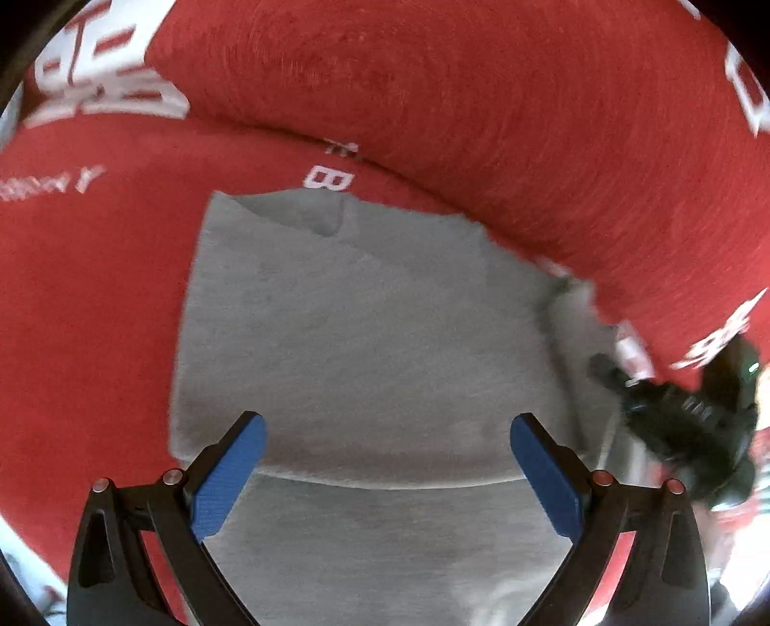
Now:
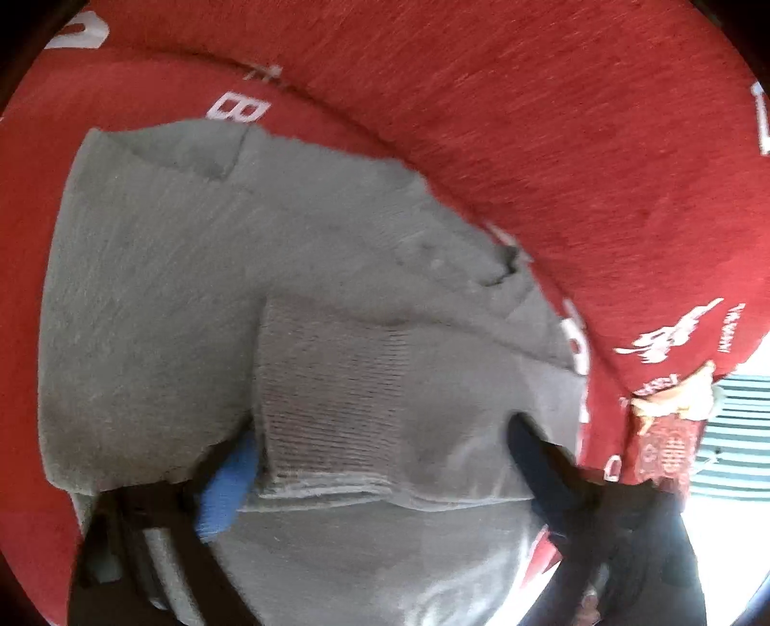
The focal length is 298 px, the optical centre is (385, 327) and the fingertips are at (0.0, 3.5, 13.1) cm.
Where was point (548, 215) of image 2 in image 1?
[587, 244]
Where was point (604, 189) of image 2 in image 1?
[626, 213]
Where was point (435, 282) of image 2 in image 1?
[500, 311]
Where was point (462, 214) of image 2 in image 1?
[518, 253]
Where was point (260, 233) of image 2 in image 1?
[366, 275]
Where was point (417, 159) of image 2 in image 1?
[476, 211]
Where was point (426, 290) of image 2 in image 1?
[493, 317]
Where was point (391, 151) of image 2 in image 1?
[454, 207]
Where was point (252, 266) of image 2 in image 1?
[363, 299]
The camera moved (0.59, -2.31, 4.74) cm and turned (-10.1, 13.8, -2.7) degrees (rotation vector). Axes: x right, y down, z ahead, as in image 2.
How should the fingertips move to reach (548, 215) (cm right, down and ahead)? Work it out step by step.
In image 1: (587, 244)
Lens distortion: too large to triangulate
Estimated depth ≈ 21.2 cm
Right of the camera ≈ 13.9 cm
Down from the camera ≈ -9.6 cm
From the fingertips = (right, down, depth) - fingertips = (13.9, -9.6, 21.2) - (0.0, 3.5, 13.1) = (13.9, -13.1, 8.1) cm
Between the fingers? no
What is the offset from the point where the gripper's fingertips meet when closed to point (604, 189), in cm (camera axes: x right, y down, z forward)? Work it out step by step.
In image 1: (626, 213)
Lens distortion: too large to triangulate
Estimated depth ≈ 15.6 cm
Right of the camera ≈ 16.0 cm
Down from the camera ≈ -10.1 cm
From the fingertips = (right, down, depth) - fingertips = (16.0, -10.1, 15.6) - (0.0, 3.5, 13.1) = (16.0, -13.6, 2.5) cm
Between the fingers? no
